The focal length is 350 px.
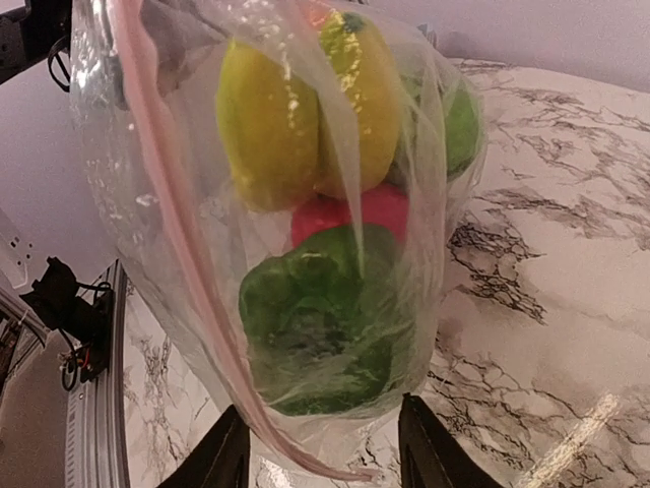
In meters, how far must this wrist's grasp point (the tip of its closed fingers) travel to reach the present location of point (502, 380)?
0.152

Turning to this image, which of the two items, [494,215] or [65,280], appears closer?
[494,215]

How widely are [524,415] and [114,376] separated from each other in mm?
466

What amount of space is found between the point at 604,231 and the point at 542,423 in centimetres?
15.3

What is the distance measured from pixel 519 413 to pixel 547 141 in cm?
26.5

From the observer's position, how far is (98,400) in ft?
1.246

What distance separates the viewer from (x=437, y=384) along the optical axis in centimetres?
20.8

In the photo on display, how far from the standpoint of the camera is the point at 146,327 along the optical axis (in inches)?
17.01

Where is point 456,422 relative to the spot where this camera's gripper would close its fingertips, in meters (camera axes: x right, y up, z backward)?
(0.085, -0.059, -0.091)

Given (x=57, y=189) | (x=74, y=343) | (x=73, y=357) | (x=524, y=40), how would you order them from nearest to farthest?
1. (x=524, y=40)
2. (x=73, y=357)
3. (x=74, y=343)
4. (x=57, y=189)

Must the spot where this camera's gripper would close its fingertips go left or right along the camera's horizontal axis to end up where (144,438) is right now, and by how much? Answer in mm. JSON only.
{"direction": "left", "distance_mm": 180}

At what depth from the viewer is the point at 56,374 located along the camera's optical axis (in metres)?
0.492

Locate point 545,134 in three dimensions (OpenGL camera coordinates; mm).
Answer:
(240, 111, -300)

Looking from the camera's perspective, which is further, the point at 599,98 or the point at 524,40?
the point at 524,40

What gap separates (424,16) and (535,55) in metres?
0.231

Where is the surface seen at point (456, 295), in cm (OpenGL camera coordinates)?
(10.5, -4.0, -24.6)

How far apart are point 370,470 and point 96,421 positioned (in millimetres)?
368

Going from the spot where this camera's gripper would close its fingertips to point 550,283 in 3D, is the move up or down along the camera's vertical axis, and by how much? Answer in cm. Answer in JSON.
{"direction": "up", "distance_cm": 2.2}

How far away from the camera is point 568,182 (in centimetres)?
25.1

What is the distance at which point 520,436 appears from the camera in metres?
0.157

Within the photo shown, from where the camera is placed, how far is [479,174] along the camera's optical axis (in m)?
0.315

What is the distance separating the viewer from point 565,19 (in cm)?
30.4

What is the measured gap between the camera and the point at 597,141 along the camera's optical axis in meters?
0.256

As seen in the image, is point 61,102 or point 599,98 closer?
point 599,98

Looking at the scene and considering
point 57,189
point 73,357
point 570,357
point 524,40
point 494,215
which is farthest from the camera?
point 57,189

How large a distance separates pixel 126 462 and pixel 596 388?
419 mm

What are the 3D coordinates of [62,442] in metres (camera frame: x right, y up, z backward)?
(-0.366, -0.289, -0.353)
